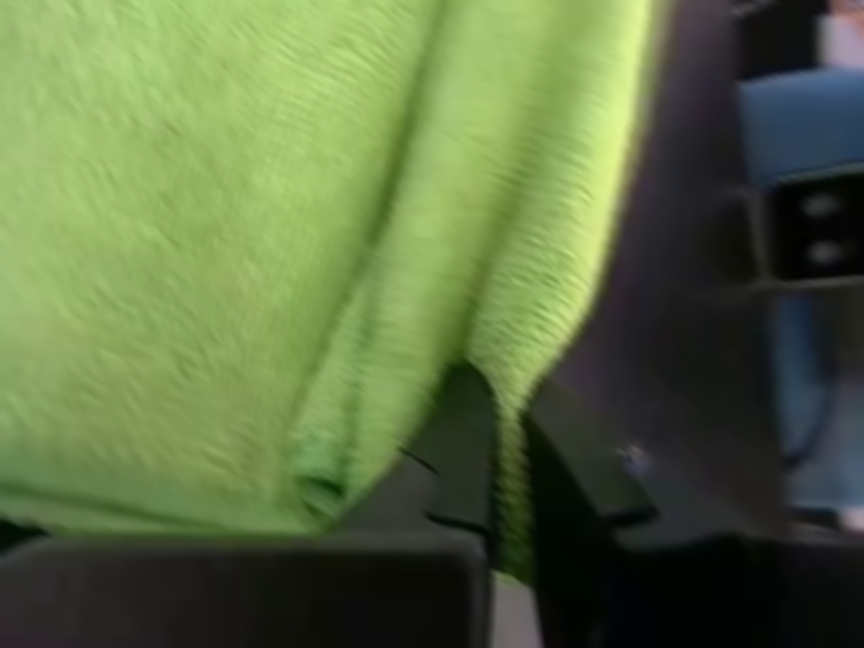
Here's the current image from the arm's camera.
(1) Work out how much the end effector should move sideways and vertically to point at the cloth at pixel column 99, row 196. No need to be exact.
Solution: 6 centimeters to the left, 4 centimeters up
